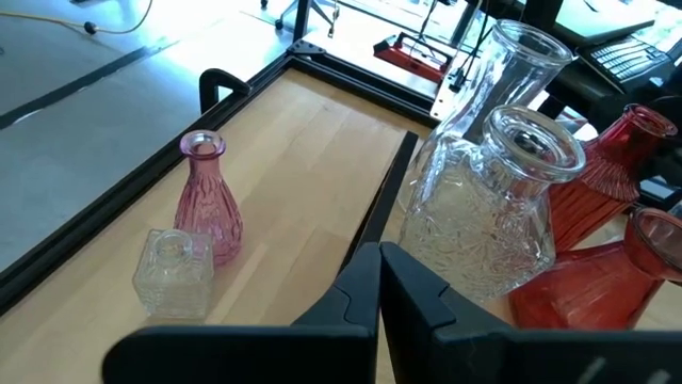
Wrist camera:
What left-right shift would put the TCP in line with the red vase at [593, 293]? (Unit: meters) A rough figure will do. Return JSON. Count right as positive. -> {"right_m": 0.13}
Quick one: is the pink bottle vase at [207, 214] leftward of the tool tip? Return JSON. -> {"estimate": true}
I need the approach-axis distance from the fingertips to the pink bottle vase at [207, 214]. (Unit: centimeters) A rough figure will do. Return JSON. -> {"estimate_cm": 20}
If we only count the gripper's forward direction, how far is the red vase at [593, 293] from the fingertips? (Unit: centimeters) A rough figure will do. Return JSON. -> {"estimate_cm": 7}
